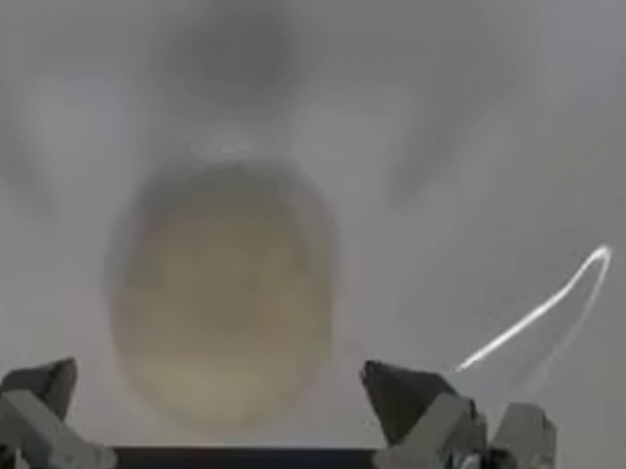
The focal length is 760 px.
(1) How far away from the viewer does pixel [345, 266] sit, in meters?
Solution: The distance from the camera to pixel [345, 266] is 0.299 m.
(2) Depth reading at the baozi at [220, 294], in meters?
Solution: In camera coordinates, the baozi at [220, 294] has a depth of 0.282 m.
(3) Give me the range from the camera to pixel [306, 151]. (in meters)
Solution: Seen from the camera, pixel [306, 151] lies at a depth of 0.293 m.
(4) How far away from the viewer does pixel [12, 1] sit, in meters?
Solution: The image puts pixel [12, 1] at a depth of 0.251 m.
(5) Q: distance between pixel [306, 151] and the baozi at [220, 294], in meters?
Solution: In the real scene, pixel [306, 151] and the baozi at [220, 294] are separated by 0.064 m, point to point.
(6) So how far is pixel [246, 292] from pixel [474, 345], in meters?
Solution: Measured in 3D, the distance from pixel [246, 292] to pixel [474, 345] is 0.096 m.
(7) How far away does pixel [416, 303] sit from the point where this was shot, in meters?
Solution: Along the camera's viewing axis, pixel [416, 303] is 0.308 m out.
